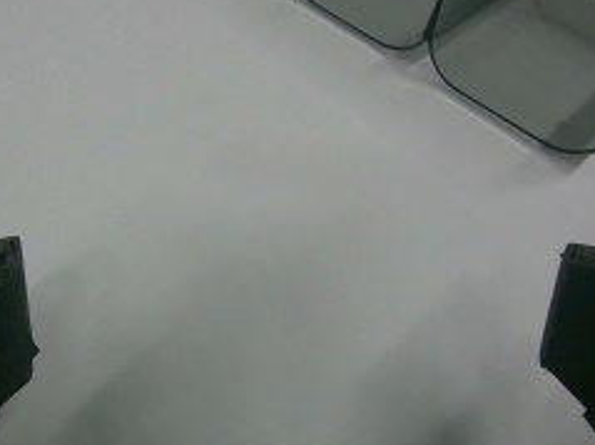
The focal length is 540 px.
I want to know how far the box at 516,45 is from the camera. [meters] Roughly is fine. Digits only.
0.19
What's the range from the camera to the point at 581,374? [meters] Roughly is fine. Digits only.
0.09
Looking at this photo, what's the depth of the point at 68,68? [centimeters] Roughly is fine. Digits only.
16
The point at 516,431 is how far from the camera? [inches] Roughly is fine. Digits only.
5
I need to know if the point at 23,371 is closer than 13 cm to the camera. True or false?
true
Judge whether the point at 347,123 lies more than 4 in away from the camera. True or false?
true
